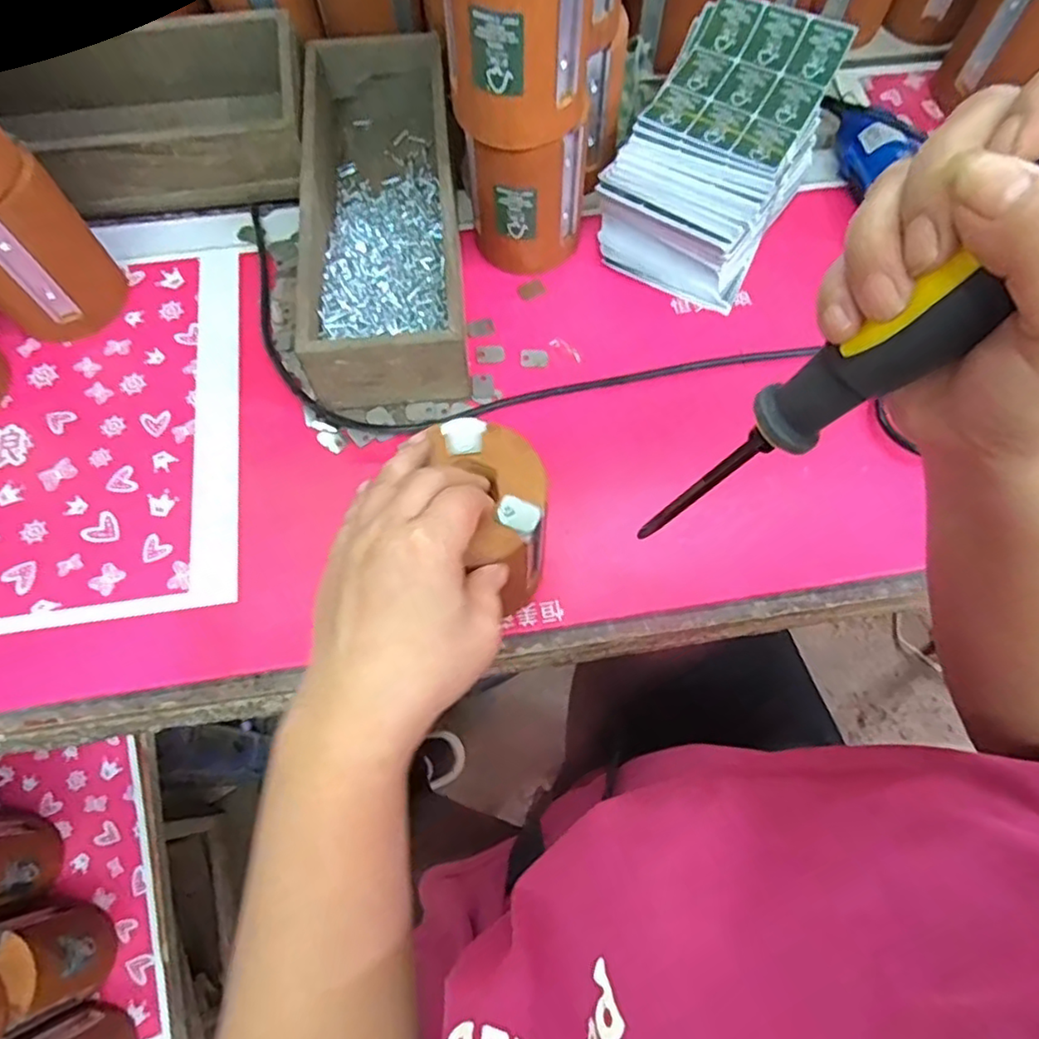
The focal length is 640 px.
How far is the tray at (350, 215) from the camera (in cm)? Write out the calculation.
Edge pixels: (357, 39), (385, 411)
True size ≈ 26.5 cm
Apparent size = √((385 - 357)² + (411 - 39)²) = 373 px
Distance from the camera = focal length × true size / apparent size = 640 × 26.5 / 373 = 45.5 cm
